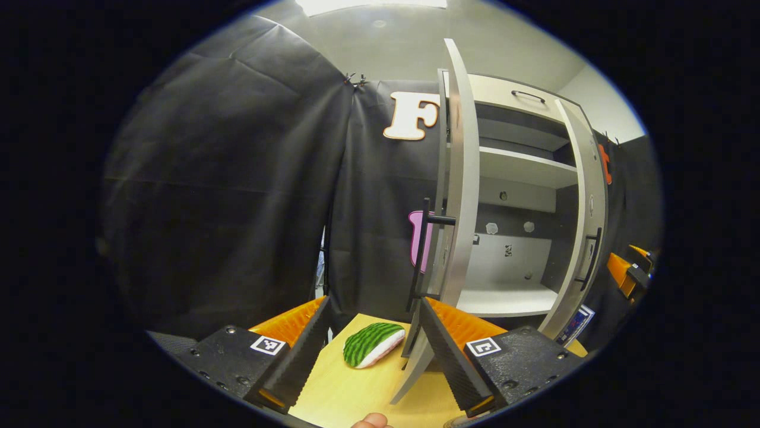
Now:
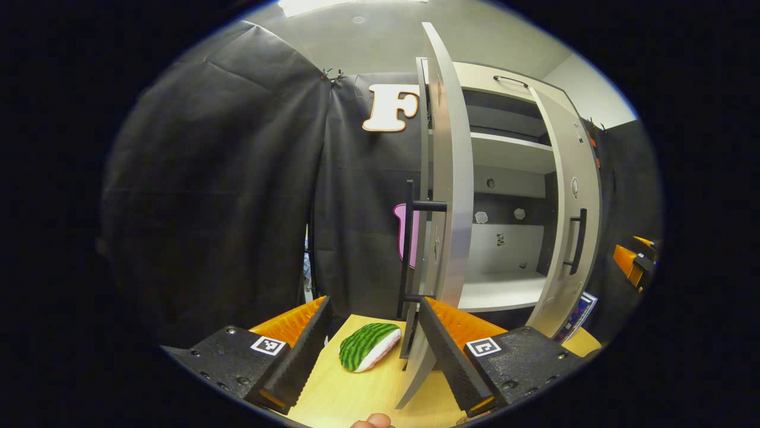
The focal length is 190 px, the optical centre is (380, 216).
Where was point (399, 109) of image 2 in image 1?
[419, 118]
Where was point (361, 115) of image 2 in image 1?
[382, 122]
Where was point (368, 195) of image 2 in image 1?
[385, 200]
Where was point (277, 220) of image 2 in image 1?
[297, 219]
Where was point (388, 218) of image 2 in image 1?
[402, 223]
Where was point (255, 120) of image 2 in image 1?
[282, 122]
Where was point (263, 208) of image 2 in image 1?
[285, 207]
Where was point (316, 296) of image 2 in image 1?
[324, 295]
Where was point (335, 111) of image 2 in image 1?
[357, 116]
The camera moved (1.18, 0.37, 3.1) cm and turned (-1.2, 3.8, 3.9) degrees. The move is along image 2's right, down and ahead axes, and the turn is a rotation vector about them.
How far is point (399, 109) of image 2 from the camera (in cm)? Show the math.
Same point in image 1: (419, 118)
Lens distortion: too large to triangulate
Depth ≈ 71.2 cm
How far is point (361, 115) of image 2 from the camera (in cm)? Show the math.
Same point in image 1: (382, 122)
Lens distortion: too large to triangulate
Depth ≈ 75.3 cm
